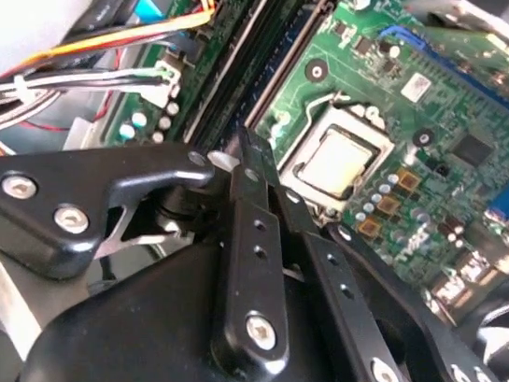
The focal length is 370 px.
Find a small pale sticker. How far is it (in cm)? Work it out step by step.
Pixel: (418, 84)
Edges: (407, 98), (425, 77)
Size in pixels = sqrt((425 - 407)^2 + (98 - 77)^2) = 28 px
Physical size ≈ 1.4 cm
Distance = focal length * physical size / size in pixels = 370 * 1.4 / 28 = 18.5 cm
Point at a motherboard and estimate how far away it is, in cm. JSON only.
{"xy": [387, 112], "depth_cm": 20.3}
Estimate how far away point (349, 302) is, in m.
0.080
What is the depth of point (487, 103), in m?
0.201
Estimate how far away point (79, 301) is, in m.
0.069
